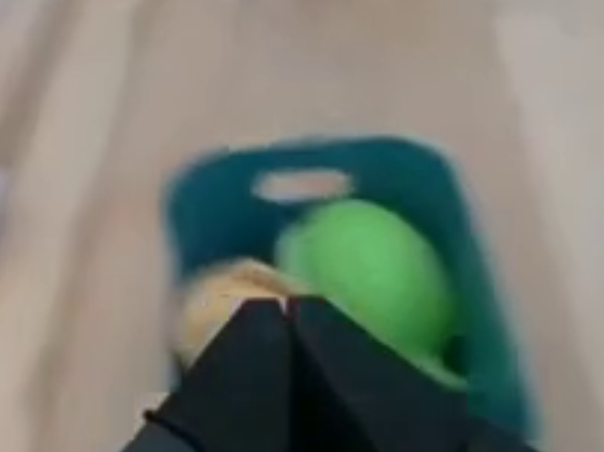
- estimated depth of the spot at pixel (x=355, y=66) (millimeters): 493
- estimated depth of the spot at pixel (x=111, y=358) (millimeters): 360
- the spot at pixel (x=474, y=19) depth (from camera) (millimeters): 519
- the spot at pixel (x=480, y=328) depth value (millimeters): 314
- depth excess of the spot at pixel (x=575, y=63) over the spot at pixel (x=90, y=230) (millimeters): 68
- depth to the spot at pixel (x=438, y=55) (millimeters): 497
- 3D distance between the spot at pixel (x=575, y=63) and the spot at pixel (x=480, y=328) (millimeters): 214
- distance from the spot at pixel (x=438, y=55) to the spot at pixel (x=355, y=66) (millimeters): 43
